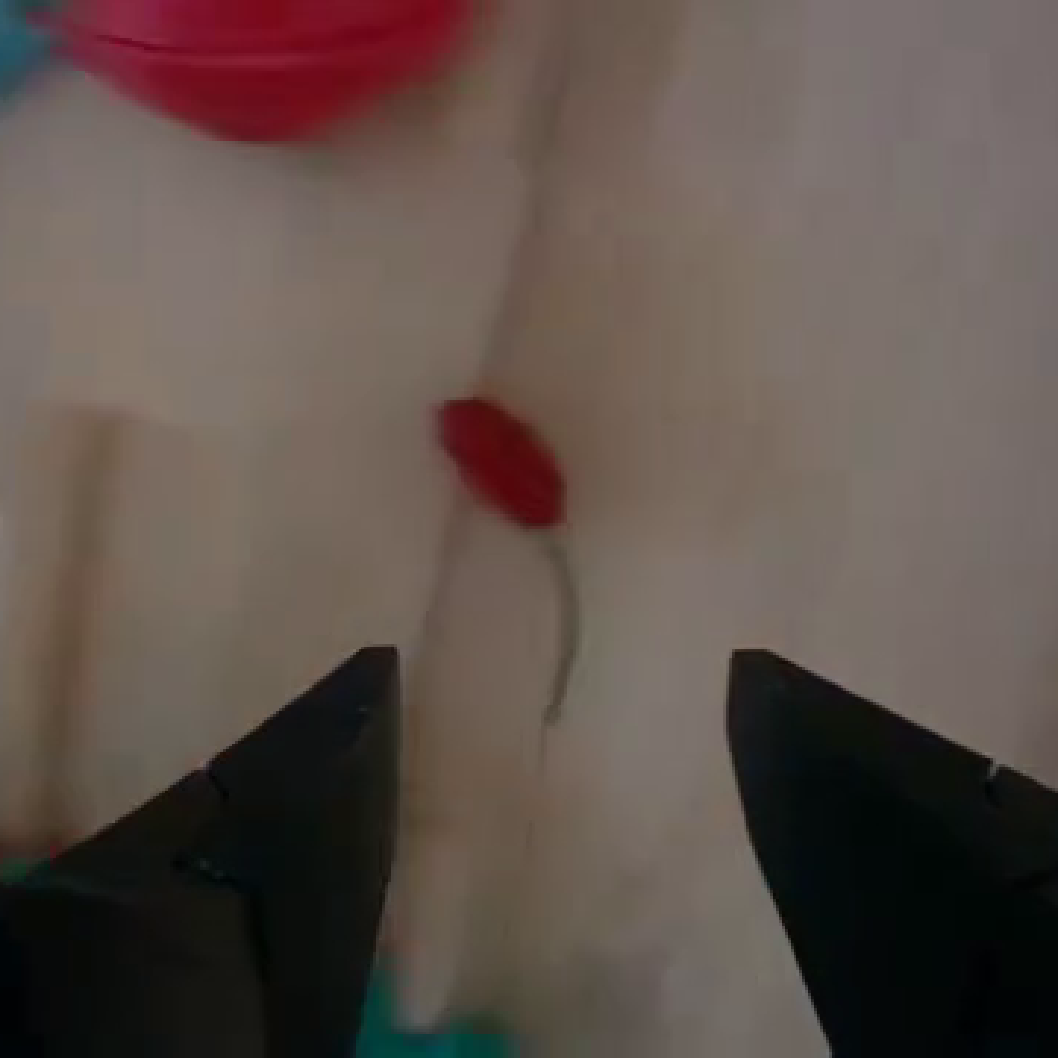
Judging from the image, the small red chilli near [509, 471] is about 3 cm long.
